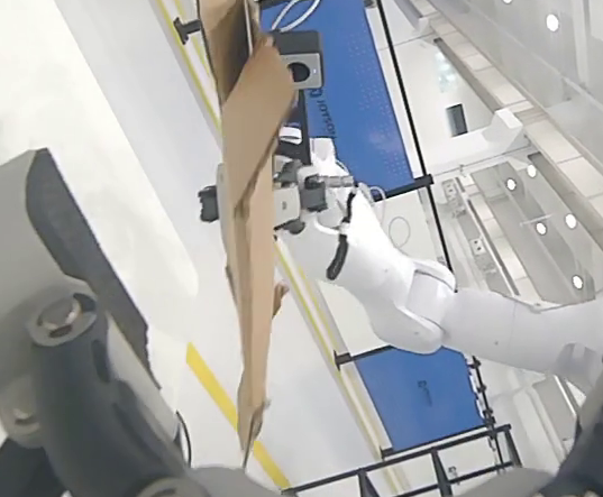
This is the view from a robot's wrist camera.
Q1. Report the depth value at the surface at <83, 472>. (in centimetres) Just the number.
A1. 7.5

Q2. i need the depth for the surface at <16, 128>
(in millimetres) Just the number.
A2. 497

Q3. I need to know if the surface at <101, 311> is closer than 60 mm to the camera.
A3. No

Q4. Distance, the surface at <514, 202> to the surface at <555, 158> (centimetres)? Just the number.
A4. 75.3

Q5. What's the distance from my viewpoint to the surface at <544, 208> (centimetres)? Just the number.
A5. 631.4

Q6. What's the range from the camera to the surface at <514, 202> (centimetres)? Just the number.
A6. 649.5

